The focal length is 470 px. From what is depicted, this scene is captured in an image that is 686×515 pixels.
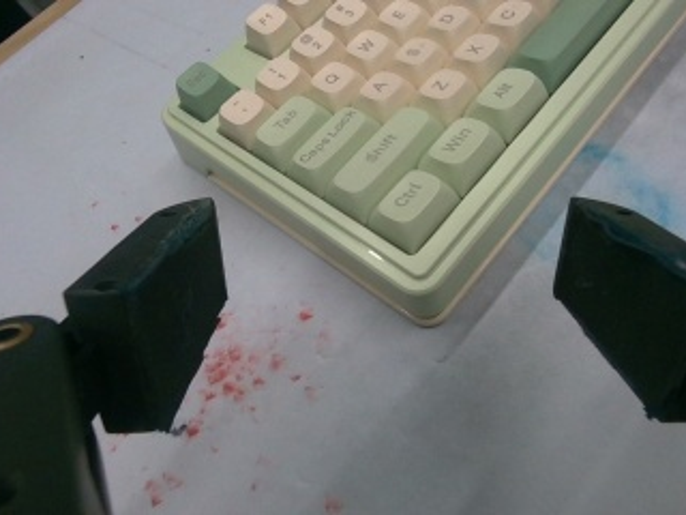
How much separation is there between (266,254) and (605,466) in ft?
0.411

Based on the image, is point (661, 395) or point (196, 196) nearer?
point (661, 395)

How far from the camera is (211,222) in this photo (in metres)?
0.099

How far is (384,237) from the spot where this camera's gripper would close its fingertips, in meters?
0.028

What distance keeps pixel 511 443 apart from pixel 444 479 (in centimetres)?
2.0

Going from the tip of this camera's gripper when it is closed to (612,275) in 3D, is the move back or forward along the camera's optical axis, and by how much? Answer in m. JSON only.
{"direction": "back", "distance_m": 0.023}

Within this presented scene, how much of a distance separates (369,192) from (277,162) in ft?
0.127

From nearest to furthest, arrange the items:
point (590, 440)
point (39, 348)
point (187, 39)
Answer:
1. point (39, 348)
2. point (590, 440)
3. point (187, 39)

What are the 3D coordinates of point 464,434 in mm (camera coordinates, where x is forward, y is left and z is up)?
(122, -32, -47)

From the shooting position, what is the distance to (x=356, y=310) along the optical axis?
0.152 m

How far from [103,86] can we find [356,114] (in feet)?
0.660

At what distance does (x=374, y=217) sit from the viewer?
13.5 centimetres

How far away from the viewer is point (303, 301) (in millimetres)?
160

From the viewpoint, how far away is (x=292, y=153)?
159 millimetres

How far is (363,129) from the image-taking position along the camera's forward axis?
151mm

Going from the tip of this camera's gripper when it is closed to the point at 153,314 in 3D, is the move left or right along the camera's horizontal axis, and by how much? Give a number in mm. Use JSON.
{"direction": "left", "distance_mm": 41}

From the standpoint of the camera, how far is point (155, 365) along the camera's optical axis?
0.077m

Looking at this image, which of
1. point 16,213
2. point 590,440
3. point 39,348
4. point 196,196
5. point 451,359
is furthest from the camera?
point 16,213

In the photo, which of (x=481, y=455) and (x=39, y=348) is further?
(x=481, y=455)

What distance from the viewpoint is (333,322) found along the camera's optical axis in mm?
152

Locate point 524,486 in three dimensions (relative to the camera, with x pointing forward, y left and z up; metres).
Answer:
(0.112, -0.045, -0.056)

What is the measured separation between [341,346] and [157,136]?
0.158m

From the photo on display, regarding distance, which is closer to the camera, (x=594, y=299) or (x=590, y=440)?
(x=594, y=299)

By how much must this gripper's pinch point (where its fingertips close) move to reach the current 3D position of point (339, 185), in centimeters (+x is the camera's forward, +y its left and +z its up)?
(3.3, 1.1, 1.7)

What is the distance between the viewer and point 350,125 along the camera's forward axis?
15.2 cm

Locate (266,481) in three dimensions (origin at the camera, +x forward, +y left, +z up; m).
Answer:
(0.133, 0.022, -0.064)
